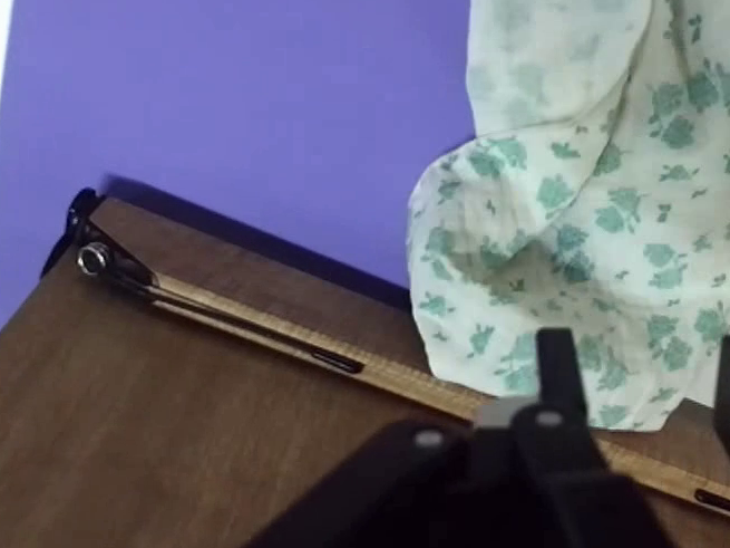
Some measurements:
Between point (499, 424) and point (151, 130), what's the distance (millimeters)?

256

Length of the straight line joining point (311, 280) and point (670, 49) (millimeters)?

169

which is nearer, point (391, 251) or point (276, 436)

point (276, 436)

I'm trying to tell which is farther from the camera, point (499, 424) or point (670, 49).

point (670, 49)

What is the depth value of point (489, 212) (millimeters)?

314

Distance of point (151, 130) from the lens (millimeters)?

352

